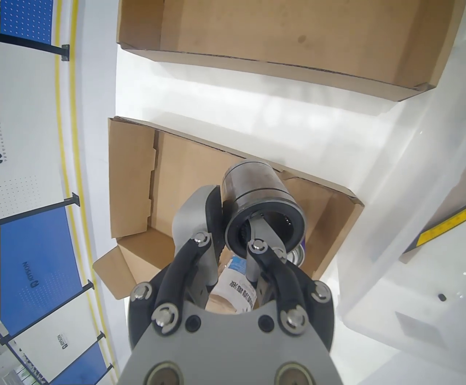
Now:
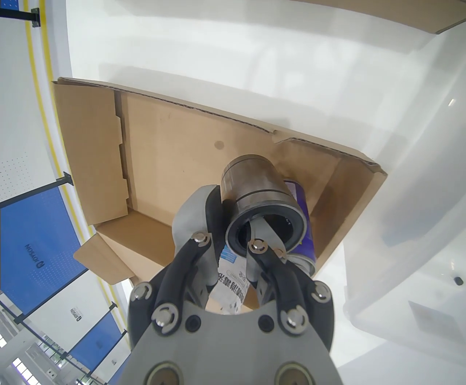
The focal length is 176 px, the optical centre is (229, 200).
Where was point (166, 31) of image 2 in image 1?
[200, 92]
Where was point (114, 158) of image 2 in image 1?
[144, 181]
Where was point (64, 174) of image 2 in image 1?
[73, 195]
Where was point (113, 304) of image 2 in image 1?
[101, 334]
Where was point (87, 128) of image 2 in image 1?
[129, 157]
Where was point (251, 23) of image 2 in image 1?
[264, 92]
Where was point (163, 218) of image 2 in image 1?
hidden
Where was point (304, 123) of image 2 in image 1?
[302, 162]
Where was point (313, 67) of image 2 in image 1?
[307, 124]
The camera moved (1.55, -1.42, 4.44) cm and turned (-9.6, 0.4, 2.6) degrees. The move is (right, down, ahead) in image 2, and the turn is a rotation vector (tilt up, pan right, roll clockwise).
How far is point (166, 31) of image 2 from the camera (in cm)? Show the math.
In image 1: (200, 92)
Lens distortion: too large to triangulate
Estimated depth ≈ 17.1 cm
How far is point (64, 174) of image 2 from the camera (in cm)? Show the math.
In image 1: (73, 195)
Lens distortion: too large to triangulate
Estimated depth ≈ 184.6 cm
